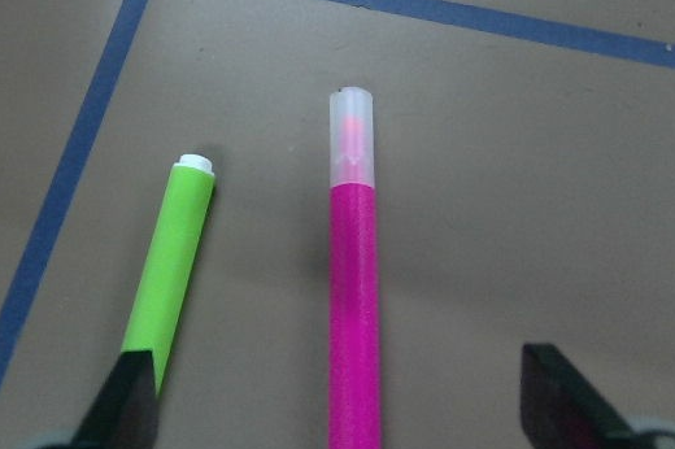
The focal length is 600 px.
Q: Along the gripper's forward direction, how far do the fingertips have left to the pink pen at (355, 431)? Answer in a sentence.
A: Along the gripper's pointing direction, the pink pen at (355, 431) lies ahead of the fingertips by 0.6 inches.
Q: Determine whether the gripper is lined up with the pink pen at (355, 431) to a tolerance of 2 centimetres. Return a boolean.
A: false
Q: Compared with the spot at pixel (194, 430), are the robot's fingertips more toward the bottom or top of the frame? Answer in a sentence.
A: The robot's fingertips are closer to the top edge than the spot at pixel (194, 430).
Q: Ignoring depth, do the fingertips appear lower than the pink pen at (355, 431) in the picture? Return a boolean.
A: False.
